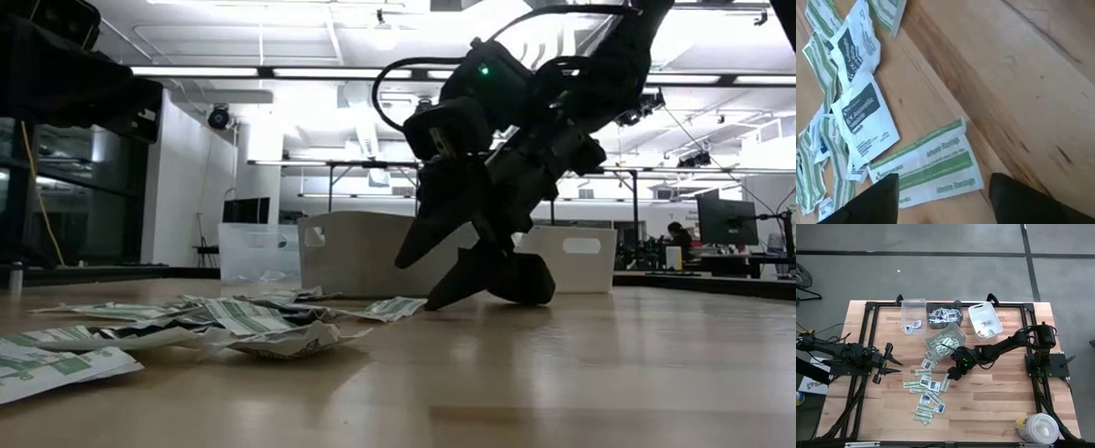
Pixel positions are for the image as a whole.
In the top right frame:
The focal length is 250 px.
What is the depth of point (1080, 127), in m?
0.084
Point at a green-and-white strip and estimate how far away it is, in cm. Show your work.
Location: (928, 164)
Edges: (915, 142), (933, 200)
Apparent size = √((933 - 915)² + (200 - 142)²) = 61 px
True size ≈ 3.2 cm
Depth = focal length × true size / apparent size = 250 × 3.2 / 61 = 13.1 cm
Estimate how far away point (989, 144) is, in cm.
10.7
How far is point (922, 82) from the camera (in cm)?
13.0
